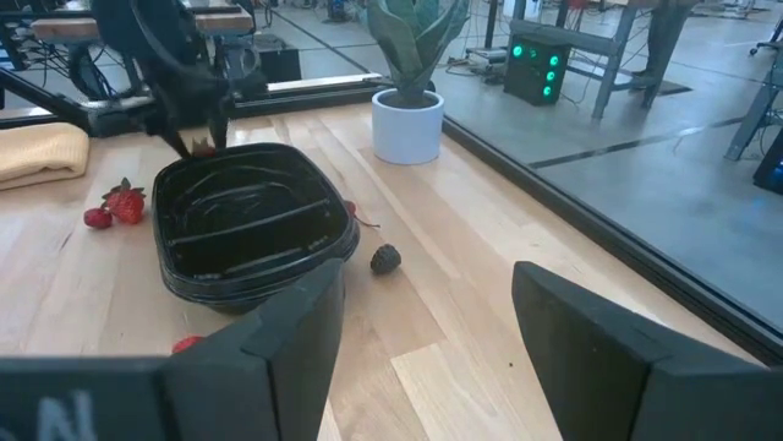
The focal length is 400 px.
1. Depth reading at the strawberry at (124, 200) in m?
About 0.404 meters.
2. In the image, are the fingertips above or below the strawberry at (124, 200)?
Below.
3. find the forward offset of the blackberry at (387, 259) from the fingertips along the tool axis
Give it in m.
About 0.218 meters.
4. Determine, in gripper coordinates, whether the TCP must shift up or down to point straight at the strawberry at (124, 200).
Down.
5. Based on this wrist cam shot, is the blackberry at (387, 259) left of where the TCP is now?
Yep.
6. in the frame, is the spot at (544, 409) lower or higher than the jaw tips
Lower.
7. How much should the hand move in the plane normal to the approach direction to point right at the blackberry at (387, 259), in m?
Left: 0.013 meters, then down: 0.100 meters.
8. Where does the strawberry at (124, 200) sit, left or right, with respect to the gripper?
Left.
